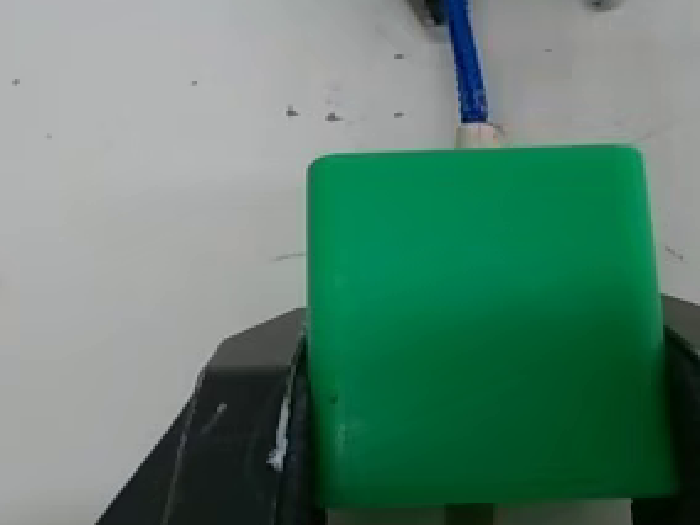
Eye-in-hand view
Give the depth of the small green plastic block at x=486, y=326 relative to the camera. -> Roughly 8cm from the viewpoint.
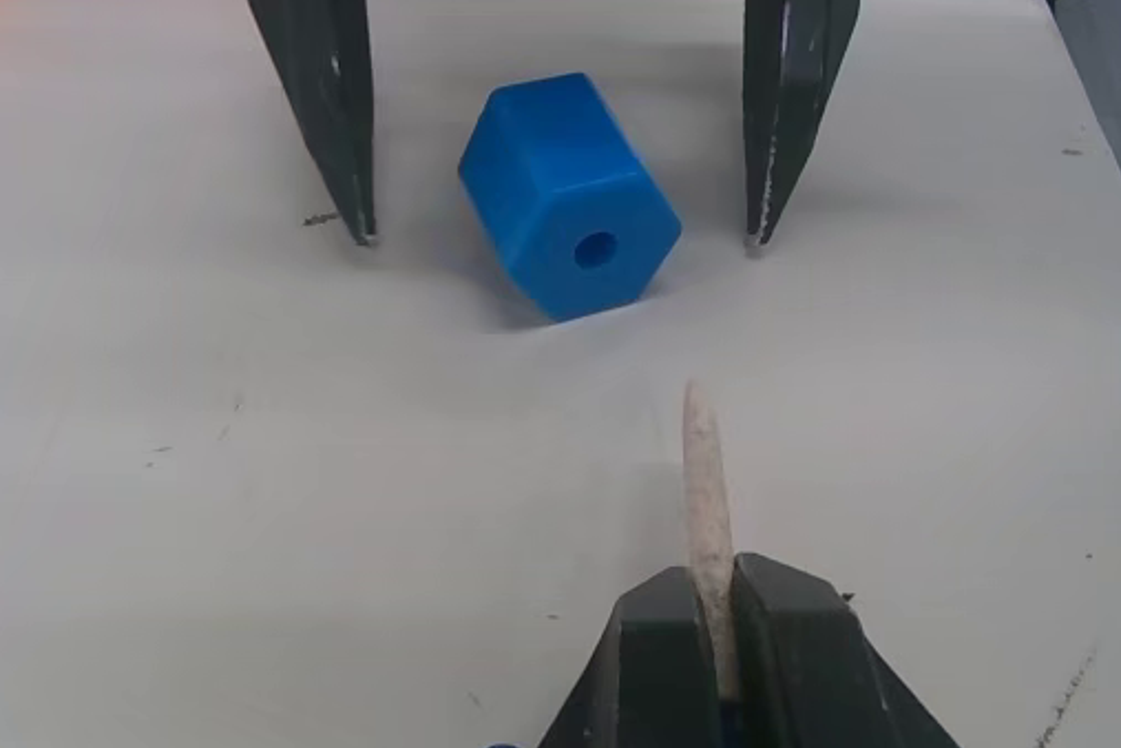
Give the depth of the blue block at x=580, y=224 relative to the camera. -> Roughly 14cm from the viewpoint.
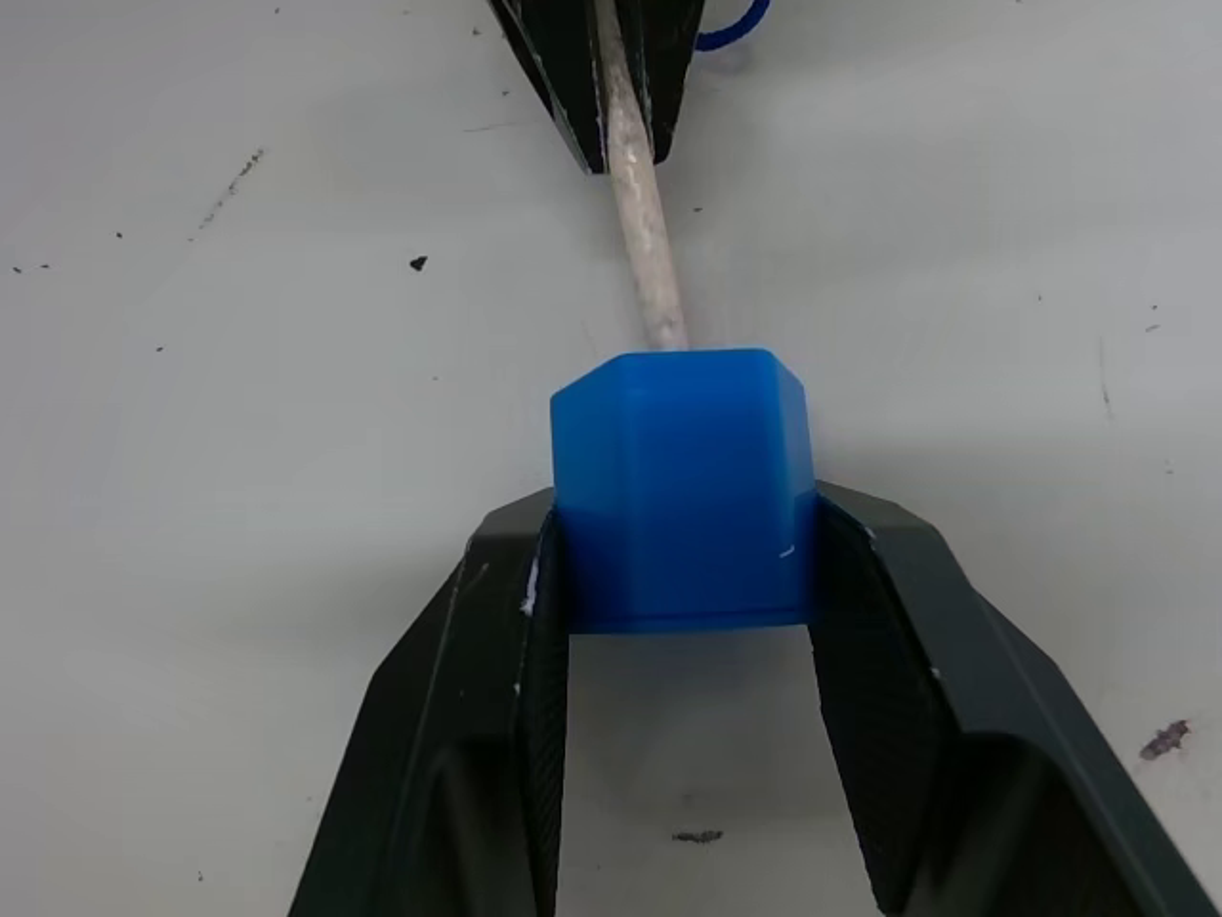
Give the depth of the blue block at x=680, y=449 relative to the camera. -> Roughly 8cm from the viewpoint.
